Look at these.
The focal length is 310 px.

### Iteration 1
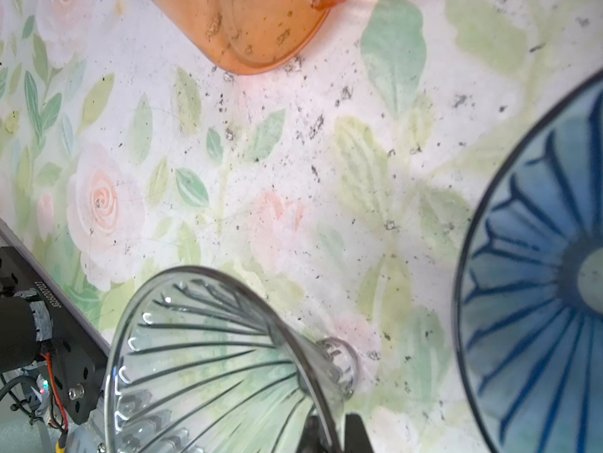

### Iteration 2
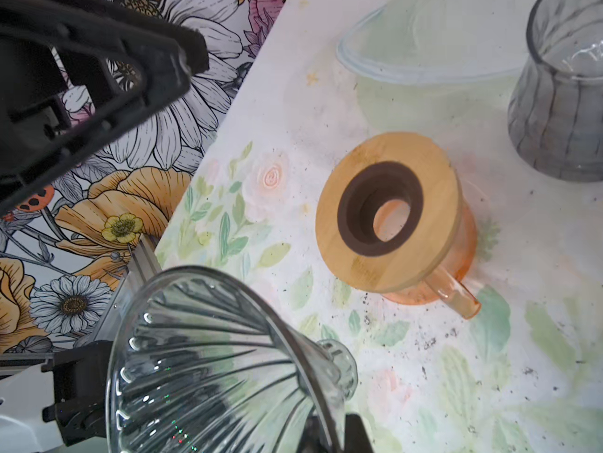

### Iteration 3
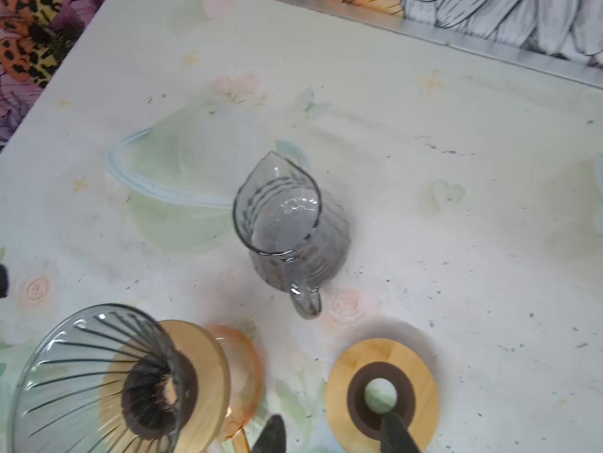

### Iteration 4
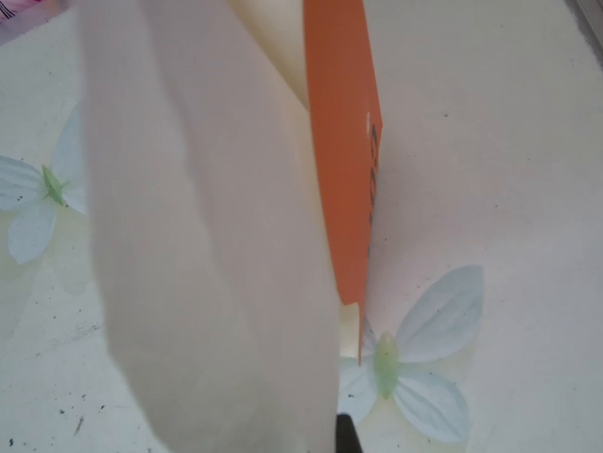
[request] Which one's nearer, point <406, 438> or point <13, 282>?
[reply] point <406, 438>
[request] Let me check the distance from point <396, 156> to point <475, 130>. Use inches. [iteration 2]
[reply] 4.9
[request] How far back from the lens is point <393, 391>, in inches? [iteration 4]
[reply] 6.2
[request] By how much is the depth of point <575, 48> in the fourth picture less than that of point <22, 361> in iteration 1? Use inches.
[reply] 4.8
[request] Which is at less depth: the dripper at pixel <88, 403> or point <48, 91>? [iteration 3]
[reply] dripper at pixel <88, 403>
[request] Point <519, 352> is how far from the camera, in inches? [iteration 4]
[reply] 5.8
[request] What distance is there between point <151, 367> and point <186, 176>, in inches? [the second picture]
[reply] 20.9
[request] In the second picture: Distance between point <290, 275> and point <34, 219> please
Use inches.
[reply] 17.1
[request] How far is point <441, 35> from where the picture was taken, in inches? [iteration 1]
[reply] 5.4
